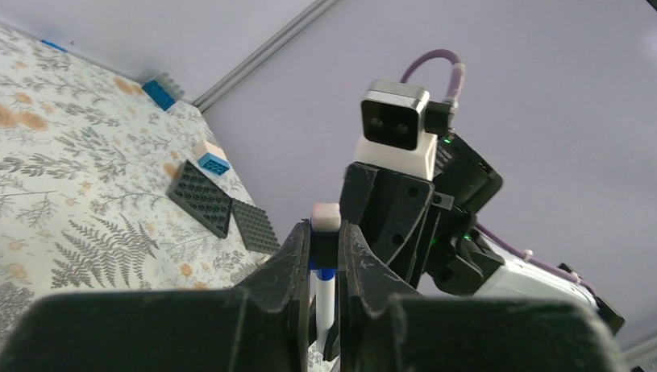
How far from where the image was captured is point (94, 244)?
405 millimetres

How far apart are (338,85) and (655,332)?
86.1 cm

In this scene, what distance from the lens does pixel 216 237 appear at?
2.058ft

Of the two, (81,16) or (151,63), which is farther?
(151,63)

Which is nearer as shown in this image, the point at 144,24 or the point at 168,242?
the point at 168,242

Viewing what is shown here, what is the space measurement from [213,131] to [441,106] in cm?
82.5

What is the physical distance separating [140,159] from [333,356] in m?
0.53

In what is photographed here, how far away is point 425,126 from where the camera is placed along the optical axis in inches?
9.51

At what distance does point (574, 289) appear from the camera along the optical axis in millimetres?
386

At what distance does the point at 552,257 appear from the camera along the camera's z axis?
0.73m

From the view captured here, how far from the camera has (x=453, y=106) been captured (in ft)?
0.77

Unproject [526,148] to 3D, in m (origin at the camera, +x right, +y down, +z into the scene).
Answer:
(0.438, -0.083, 0.755)

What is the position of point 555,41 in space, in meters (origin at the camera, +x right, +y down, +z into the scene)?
(0.500, -0.319, 0.752)

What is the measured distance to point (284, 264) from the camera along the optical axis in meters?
0.09

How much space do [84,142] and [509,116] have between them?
80.5cm

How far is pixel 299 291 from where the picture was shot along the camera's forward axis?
3.13 inches

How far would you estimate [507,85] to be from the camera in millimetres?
772

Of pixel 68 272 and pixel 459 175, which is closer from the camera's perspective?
pixel 459 175

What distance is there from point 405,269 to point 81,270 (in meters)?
0.35

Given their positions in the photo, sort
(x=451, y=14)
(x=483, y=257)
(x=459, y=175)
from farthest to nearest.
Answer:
(x=451, y=14) > (x=483, y=257) > (x=459, y=175)

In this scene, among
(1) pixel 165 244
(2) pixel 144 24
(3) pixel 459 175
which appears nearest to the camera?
(3) pixel 459 175

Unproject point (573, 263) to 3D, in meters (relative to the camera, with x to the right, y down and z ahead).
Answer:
(0.521, 0.165, 0.720)

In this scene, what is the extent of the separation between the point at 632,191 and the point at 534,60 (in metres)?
0.34
